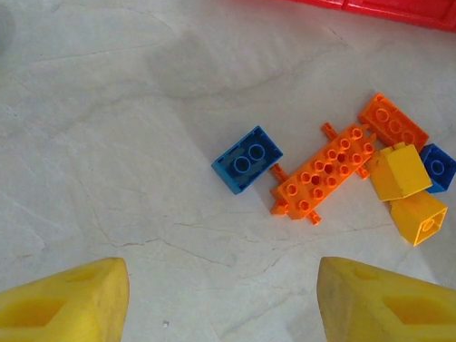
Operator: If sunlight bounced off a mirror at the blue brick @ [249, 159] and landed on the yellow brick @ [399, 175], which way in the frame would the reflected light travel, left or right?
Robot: right
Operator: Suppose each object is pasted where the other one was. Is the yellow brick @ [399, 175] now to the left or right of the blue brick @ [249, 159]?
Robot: left
